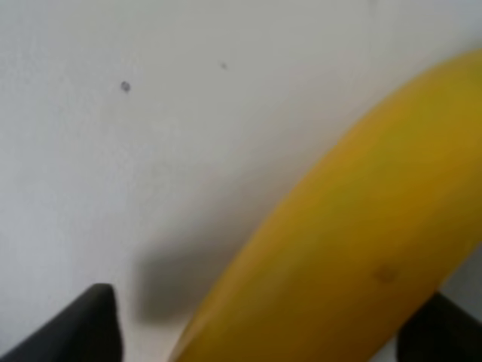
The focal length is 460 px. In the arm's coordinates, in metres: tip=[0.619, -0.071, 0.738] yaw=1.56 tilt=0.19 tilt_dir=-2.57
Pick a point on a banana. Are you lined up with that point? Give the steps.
Banana: pixel (339, 250)
Spot straight below the gripper: (252, 296)
Offset right in the image ≈ 0.019 m
Offset up in the image ≈ 0.019 m
Image right, in the arm's axes = (cos(yaw), sin(yaw)) = (cos(1.56), sin(1.56)) = (0.011, 1.000)
Image up, in the arm's axes = (-sin(yaw), cos(yaw)) = (-1.000, 0.011)
Move = offset right × image right + offset up × image up = 0.019 × (0.011, 1.000) + 0.019 × (-1.000, 0.011) = (-0.019, 0.019) m
Target = tip + move = (0.619, -0.071) + (-0.019, 0.019) = (0.600, -0.052) m
Distance to move = √((-0.019)² + 0.019²) = 0.027 m
Lined up (within 0.02 m)? 0.027 ≥ 0.02, so no
